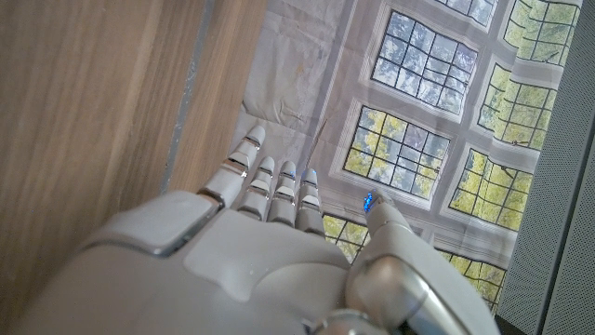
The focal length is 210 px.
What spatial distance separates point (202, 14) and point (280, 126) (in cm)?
29.4

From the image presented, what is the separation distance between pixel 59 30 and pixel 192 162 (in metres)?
0.212

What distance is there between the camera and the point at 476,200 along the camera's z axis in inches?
23.60

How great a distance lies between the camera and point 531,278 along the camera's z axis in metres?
1.051

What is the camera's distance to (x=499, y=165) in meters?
0.633

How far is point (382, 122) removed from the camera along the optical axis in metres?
0.534

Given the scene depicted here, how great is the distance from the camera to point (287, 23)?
50.3 cm

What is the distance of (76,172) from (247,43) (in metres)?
0.386

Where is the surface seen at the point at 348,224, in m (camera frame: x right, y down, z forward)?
(0.127, 0.124, 0.557)

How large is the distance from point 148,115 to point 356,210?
0.486m

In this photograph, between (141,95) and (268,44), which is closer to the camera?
(141,95)

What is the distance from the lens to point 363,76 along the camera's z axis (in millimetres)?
524

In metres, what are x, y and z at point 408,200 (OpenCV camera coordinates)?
(0.293, 0.065, 0.563)

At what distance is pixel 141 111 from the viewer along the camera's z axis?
0.178m

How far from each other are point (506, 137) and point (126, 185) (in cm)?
90.2

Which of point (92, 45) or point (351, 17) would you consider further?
point (351, 17)

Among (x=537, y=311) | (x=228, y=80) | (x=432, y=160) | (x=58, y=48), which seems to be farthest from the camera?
(x=537, y=311)

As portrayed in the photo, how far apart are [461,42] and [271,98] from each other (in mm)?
523

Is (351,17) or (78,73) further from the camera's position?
(351,17)

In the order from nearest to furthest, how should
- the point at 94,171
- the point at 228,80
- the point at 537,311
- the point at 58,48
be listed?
the point at 58,48
the point at 94,171
the point at 228,80
the point at 537,311

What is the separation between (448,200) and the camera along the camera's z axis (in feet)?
1.913

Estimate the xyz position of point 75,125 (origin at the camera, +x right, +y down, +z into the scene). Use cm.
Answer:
(-13.8, -2.8, 12.6)

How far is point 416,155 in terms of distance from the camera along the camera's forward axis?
555 millimetres
